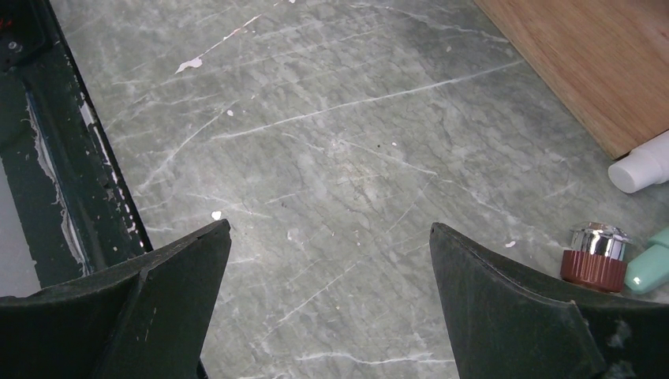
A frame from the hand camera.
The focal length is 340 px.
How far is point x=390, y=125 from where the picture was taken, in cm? 32.0
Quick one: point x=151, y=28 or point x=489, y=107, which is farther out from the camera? point x=151, y=28
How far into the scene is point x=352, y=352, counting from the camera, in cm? 28.1
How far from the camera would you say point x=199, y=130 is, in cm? 35.6
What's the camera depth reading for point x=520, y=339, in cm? 7.3
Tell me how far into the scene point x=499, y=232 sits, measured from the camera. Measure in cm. 28.1
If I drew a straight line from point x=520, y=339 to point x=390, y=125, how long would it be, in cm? 26.3
